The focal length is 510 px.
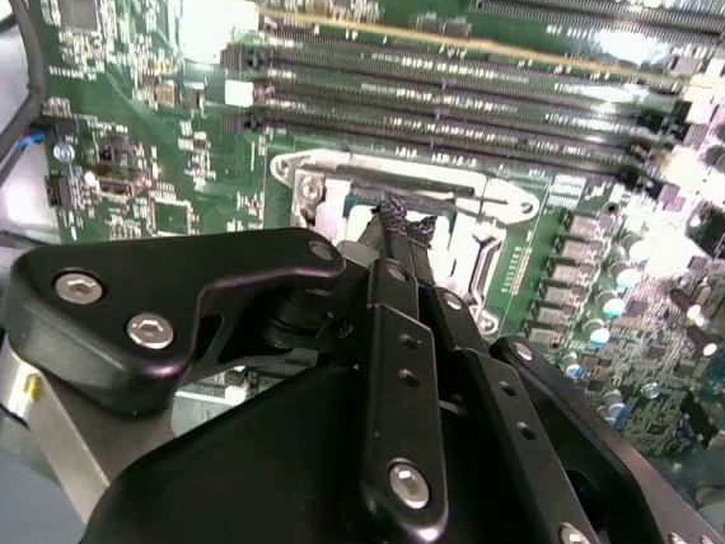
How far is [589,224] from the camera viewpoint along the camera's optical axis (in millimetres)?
188

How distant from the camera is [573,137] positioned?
177 mm

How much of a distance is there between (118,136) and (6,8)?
5.7 centimetres

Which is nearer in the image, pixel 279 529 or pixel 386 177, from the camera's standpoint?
pixel 279 529

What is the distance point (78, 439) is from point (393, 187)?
5.70 inches

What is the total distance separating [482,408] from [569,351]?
0.156 metres

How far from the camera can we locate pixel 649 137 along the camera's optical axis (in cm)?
17.3

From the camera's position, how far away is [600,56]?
166 mm

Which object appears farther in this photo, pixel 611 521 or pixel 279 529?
pixel 611 521

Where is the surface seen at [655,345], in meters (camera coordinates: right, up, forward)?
(0.128, -0.032, 0.220)

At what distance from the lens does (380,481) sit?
0.060 m

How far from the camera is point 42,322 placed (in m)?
0.066

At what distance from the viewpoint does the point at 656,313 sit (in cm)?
21.2

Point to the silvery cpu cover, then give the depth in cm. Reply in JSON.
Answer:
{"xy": [485, 188], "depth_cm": 19.0}

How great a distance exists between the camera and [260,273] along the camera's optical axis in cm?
9.6

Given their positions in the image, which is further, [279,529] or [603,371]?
[603,371]

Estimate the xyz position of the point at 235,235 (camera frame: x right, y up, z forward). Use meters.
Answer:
(-0.026, 0.007, 0.103)

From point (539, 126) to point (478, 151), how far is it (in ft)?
0.073
